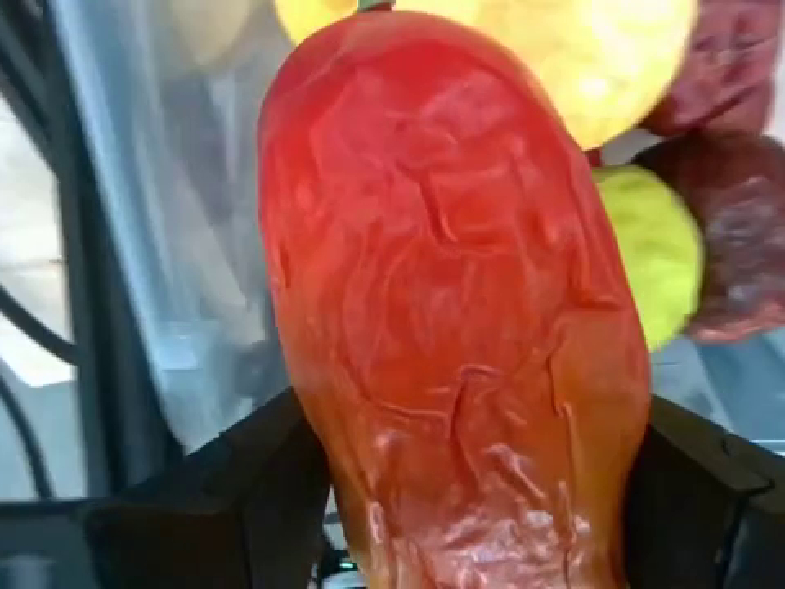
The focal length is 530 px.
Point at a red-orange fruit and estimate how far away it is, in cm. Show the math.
Position in the image: (448, 328)
Edges: (285, 359), (621, 263)
Apparent size = √((621 − 285)² + (359 − 263)²) = 349 px
Physical size ≈ 5.0 cm
Distance from the camera = focal length × physical size ÷ apparent size = 530 × 5.0 ÷ 349 = 7.6 cm
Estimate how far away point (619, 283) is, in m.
0.075
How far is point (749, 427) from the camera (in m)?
0.219
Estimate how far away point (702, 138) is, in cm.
19.0
